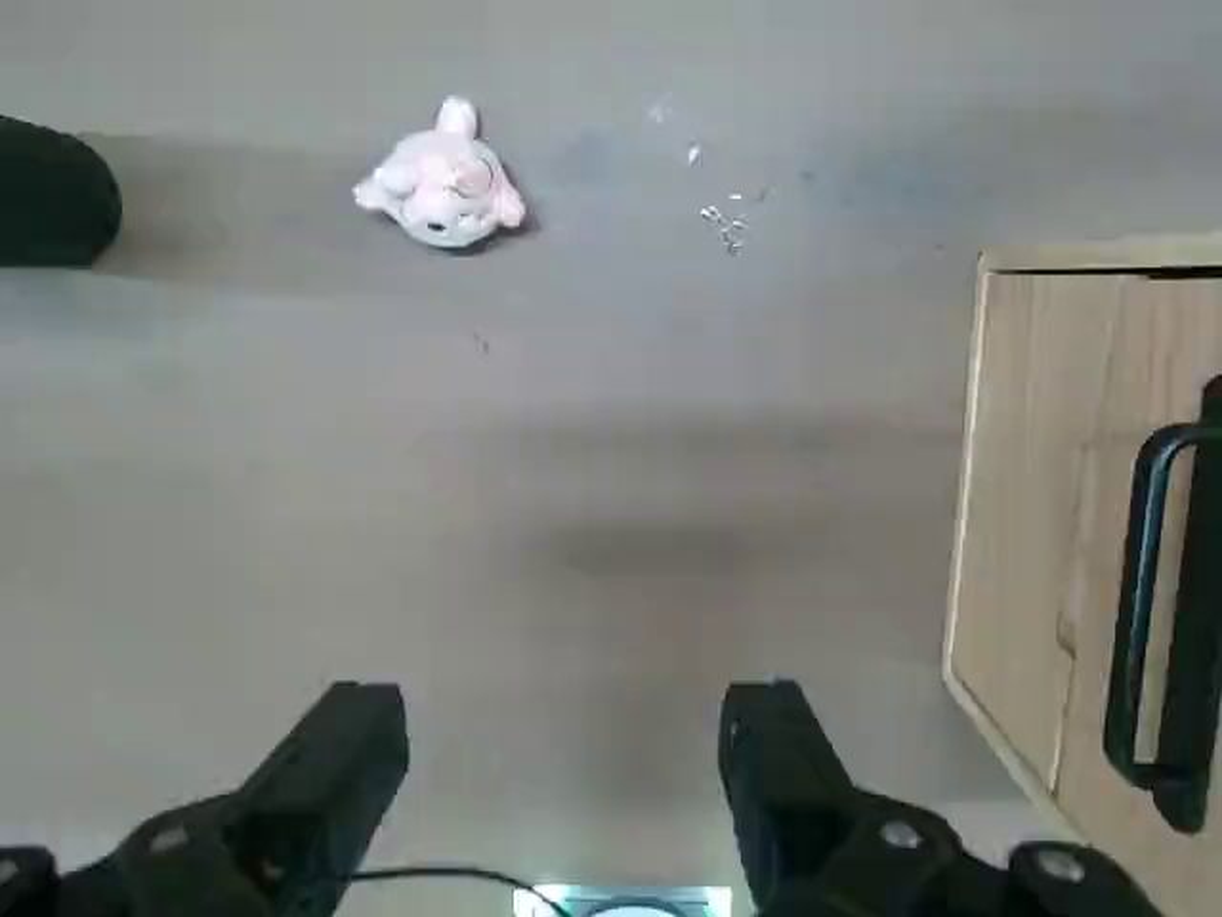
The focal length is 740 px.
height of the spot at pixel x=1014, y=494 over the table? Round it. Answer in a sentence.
Relative to the table, the height of the spot at pixel x=1014, y=494 is 8 centimetres.
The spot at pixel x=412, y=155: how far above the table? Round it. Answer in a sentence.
Measured up from the table, the spot at pixel x=412, y=155 is at 7 centimetres.
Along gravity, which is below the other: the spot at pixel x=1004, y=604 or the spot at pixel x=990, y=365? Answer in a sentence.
Of the spot at pixel x=1004, y=604 and the spot at pixel x=990, y=365, the spot at pixel x=990, y=365 is lower.
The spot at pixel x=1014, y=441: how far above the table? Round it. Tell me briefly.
The spot at pixel x=1014, y=441 is 7 centimetres above the table.
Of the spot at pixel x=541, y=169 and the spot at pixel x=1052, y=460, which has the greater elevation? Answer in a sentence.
Of the spot at pixel x=541, y=169 and the spot at pixel x=1052, y=460, the spot at pixel x=1052, y=460 is higher.
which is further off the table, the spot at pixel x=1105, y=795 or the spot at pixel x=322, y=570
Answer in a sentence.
Of the spot at pixel x=1105, y=795 and the spot at pixel x=322, y=570, the spot at pixel x=1105, y=795 is higher.
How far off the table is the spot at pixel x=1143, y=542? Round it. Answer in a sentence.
Relative to the table, the height of the spot at pixel x=1143, y=542 is 26 centimetres.
